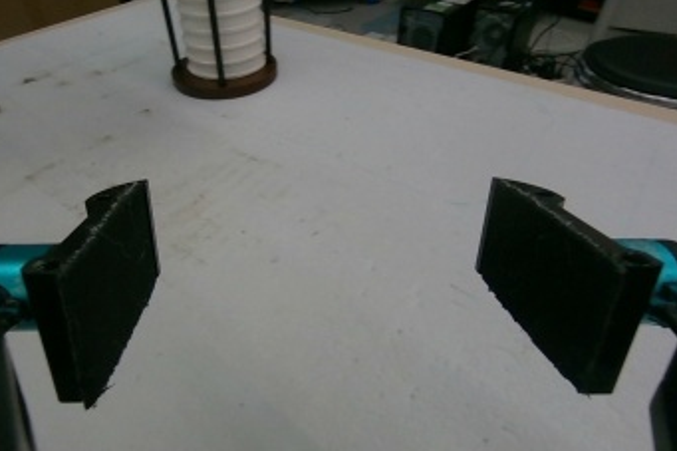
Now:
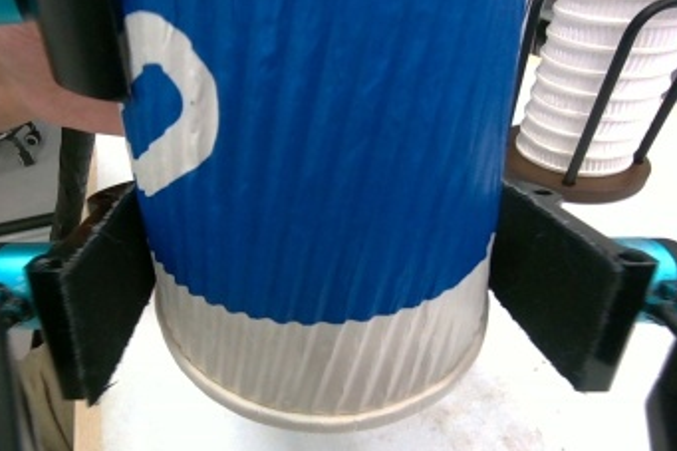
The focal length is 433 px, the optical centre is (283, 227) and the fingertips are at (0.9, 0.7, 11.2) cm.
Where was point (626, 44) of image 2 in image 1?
out of view
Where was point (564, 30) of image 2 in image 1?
out of view
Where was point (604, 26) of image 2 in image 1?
out of view
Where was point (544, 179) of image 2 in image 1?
[209, 86]
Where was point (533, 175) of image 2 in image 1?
[202, 86]
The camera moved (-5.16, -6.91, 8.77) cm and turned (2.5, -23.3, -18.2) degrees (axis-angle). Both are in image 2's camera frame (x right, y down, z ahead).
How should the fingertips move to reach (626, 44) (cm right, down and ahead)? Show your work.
Match in image 1: out of view, so can't triangulate
Depth by eye ≈ 23.8 cm
Right of the camera ≈ 19.0 cm
Down from the camera ≈ -10.2 cm
From the fingertips = (right, down, depth) − fingertips = (19.0, -10.2, 23.8) − (0.9, 0.7, 11.2) = (18.1, -10.9, 12.6) cm
Would closing now pinch that exact spot? no
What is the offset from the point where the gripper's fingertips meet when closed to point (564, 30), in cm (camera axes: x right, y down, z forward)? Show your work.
Match in image 1: out of view, so can't triangulate
Depth by eye ≈ 27.1 cm
Right of the camera ≈ 17.8 cm
Down from the camera ≈ -12.5 cm
From the fingertips = (right, down, depth) − fingertips = (17.8, -12.5, 27.1) − (0.9, 0.7, 11.2) = (16.9, -13.2, 15.9) cm
Would closing now pinch that exact spot? no
